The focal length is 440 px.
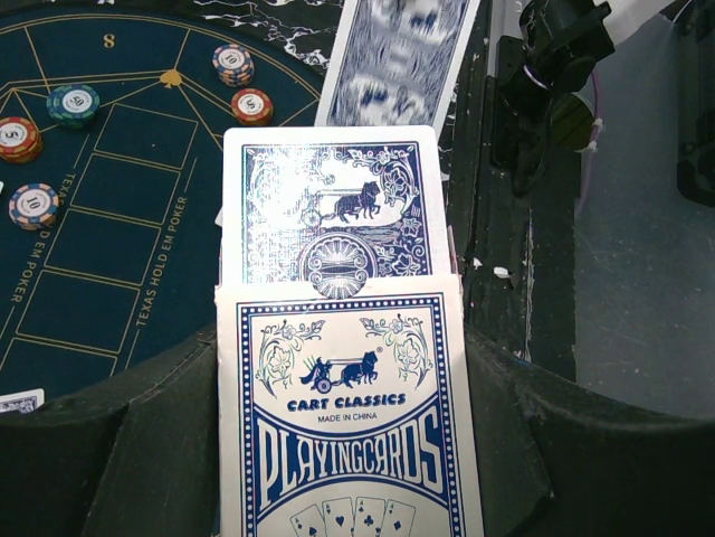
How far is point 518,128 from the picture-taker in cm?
52.5

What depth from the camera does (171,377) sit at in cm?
8.6

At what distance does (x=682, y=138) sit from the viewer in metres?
0.57

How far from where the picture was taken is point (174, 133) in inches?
17.92

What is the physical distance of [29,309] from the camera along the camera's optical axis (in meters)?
0.38

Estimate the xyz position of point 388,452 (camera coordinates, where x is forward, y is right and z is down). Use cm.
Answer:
(10.7, 1.0, 4.4)

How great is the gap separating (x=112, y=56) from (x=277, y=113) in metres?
0.19

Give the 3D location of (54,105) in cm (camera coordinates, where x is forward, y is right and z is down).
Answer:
(42.1, -28.7, -16.2)

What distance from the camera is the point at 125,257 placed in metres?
0.41

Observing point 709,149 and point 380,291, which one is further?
point 709,149

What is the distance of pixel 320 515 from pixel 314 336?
42 millimetres

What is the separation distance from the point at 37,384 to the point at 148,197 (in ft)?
0.63

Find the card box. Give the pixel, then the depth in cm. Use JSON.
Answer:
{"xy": [346, 425], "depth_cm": 10.8}

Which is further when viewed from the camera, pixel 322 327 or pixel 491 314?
pixel 491 314

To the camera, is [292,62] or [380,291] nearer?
[380,291]

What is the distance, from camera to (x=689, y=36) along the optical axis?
24.01 inches

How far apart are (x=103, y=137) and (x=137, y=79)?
7.7 centimetres

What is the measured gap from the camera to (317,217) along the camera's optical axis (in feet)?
0.40
